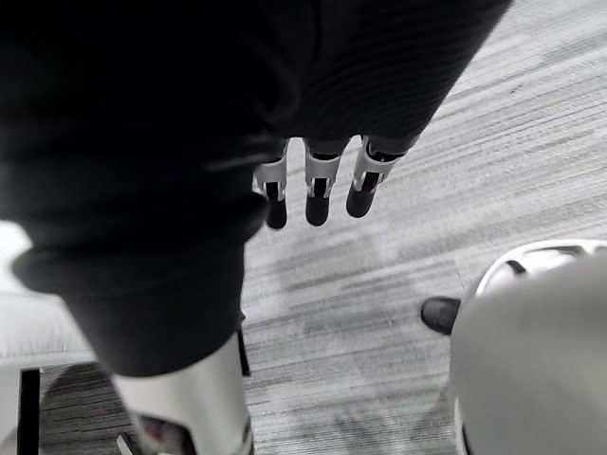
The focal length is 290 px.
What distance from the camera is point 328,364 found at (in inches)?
22.24

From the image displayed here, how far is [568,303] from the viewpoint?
0.162m

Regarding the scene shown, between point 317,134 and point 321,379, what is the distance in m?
0.582

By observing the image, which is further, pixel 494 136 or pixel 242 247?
pixel 494 136

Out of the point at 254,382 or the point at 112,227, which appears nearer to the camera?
the point at 112,227

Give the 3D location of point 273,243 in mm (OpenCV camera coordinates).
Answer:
(-48, 11, 656)

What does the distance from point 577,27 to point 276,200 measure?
797 mm

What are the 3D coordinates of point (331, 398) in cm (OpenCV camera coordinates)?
(7.1, 31.0, 55.2)

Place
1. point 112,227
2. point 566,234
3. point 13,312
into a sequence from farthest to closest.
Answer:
point 566,234 > point 13,312 > point 112,227

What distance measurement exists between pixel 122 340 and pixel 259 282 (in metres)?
0.599

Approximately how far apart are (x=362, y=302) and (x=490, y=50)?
58.4 centimetres

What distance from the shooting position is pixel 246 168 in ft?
0.174

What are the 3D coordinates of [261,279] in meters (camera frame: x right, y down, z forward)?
(-0.076, 0.093, 0.648)

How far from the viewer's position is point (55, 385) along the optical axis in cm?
81.1

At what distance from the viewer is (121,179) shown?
4.4 cm

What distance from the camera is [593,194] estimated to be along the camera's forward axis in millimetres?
479

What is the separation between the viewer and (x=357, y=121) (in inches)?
2.67

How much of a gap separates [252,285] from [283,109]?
622mm

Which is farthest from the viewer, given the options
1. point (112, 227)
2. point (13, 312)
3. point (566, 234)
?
point (566, 234)

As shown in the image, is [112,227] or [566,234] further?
[566,234]

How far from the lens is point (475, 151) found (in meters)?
0.556

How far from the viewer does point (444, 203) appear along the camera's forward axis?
21.79 inches

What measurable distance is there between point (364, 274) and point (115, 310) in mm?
554
